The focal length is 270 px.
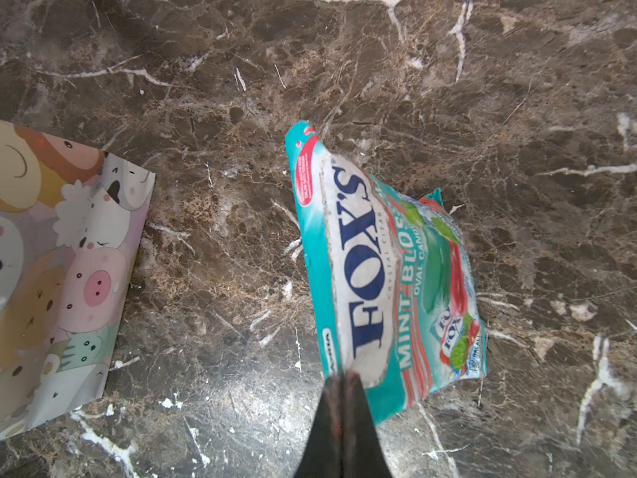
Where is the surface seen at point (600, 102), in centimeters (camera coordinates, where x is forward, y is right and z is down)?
(18.3, 21.5, -9.8)

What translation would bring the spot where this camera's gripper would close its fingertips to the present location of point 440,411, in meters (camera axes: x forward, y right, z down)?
(0.098, 0.083, 0.071)

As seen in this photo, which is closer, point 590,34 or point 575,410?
point 575,410

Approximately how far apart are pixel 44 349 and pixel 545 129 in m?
0.407

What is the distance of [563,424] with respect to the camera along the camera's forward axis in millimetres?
169

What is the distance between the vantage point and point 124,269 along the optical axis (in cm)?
27.1

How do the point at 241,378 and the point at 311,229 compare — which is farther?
the point at 241,378

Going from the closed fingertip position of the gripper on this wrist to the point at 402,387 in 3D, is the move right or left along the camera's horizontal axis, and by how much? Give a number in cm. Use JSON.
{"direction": "right", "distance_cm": 2.5}

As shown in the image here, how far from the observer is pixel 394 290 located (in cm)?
10.1

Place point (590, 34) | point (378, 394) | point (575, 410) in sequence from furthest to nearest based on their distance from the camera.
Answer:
point (590, 34), point (575, 410), point (378, 394)

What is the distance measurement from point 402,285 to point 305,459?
0.210 feet

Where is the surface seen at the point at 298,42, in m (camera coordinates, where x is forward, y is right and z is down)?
(0.263, -0.018, -0.180)

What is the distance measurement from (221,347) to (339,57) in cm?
27.1

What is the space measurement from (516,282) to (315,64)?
249 millimetres

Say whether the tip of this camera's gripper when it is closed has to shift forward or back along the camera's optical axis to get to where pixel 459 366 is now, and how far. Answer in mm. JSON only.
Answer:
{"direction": "forward", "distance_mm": 46}

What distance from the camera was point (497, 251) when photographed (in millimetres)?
193

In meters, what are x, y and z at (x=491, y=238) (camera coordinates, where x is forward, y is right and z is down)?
(0.195, 0.134, -0.001)

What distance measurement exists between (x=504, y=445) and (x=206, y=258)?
0.912 feet

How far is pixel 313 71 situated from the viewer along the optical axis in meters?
0.255

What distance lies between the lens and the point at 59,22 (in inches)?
14.17

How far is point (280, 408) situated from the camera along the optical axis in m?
0.227

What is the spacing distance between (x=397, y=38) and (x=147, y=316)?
338 millimetres

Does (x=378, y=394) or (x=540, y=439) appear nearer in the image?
(x=378, y=394)

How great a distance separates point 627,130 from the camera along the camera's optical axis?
0.176 m

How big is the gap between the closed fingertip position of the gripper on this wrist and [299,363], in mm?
142

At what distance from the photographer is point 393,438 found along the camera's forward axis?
199mm

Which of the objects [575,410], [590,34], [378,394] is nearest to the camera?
[378,394]
